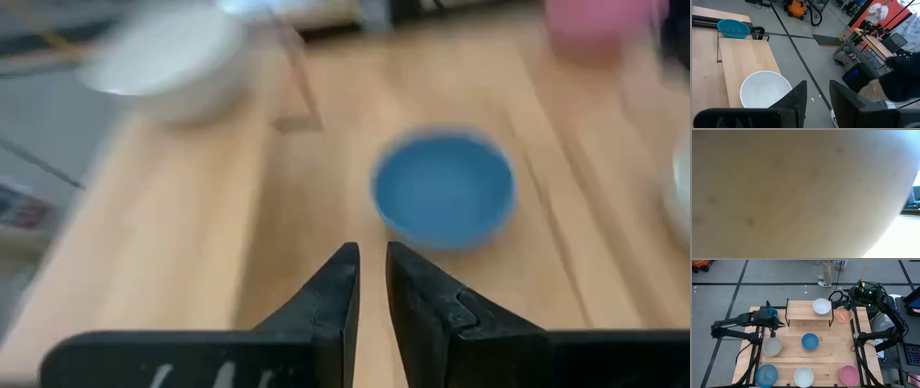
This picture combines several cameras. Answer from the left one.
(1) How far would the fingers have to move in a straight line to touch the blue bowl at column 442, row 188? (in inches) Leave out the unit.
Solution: 12.5
